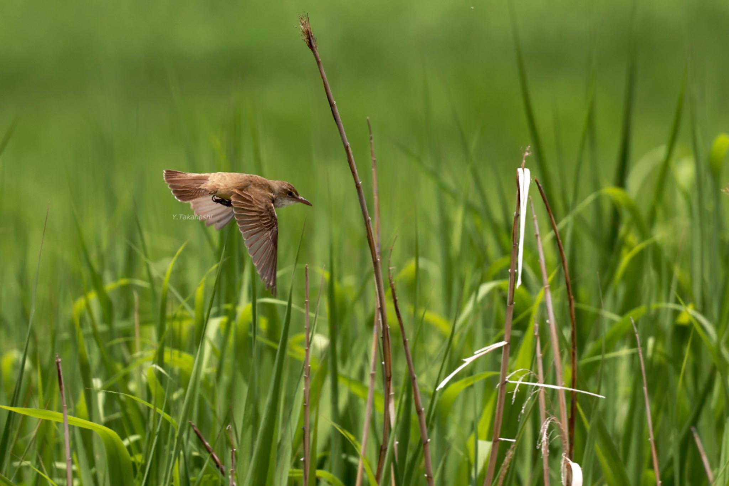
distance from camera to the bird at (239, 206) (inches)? 44.1
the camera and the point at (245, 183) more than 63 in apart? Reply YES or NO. NO
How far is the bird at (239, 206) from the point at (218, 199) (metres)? 0.064
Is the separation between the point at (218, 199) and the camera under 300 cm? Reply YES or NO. YES
